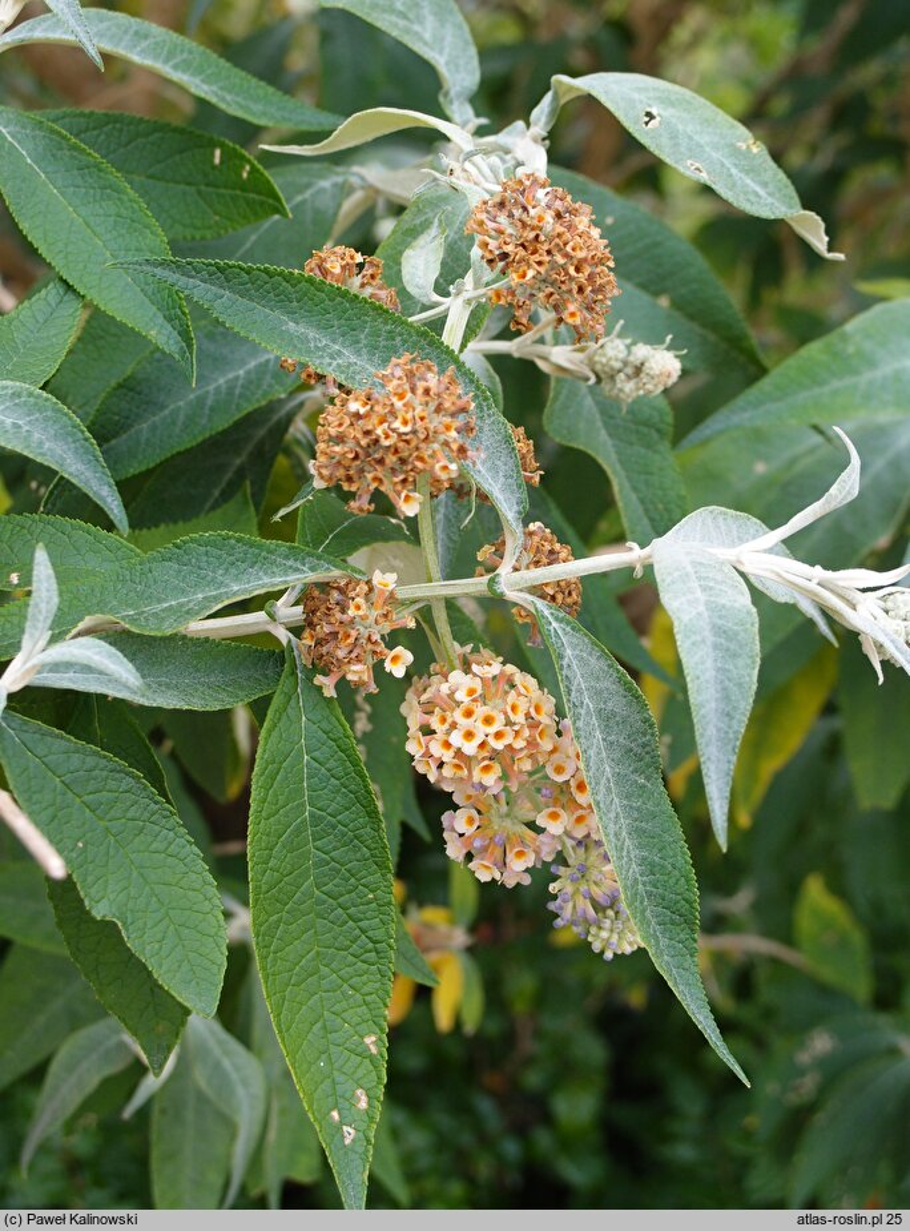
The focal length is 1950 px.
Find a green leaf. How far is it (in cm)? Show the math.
Position in the image: (325, 918)
Edges: (293, 647), (353, 1206)
Apparent size = √((353 − 293)² + (1206 − 647)²) = 562 px
Physical size ≈ 11.6 cm
Depth = focal length × physical size ÷ apparent size = 1950 × 11.6 ÷ 562 = 40.2 cm
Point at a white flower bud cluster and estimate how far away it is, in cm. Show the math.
Position in the image: (633, 367)
Edges: (587, 362), (681, 373)
Apparent size = √((681 − 587)² + (373 − 362)²) = 95 px
Physical size ≈ 2.3 cm
Depth = focal length × physical size ÷ apparent size = 1950 × 2.3 ÷ 95 = 47.2 cm
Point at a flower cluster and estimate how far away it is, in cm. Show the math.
Position in the image: (516, 791)
Edges: (437, 666), (615, 950)
Apparent size = √((615 − 437)² + (950 − 666)²) = 335 px
Physical size ≈ 7.0 cm
Depth = focal length × physical size ÷ apparent size = 1950 × 7.0 ÷ 335 = 40.7 cm
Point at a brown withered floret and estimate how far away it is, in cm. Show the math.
Position in the image: (546, 254)
Edges: (499, 190), (603, 333)
Apparent size = √((603 − 499)² + (333 − 190)²) = 177 px
Physical size ≈ 3.8 cm
Depth = focal length × physical size ÷ apparent size = 1950 × 3.8 ÷ 177 = 41.9 cm
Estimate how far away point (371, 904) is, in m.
0.404
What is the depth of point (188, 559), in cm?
39.7
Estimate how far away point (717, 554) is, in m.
0.402
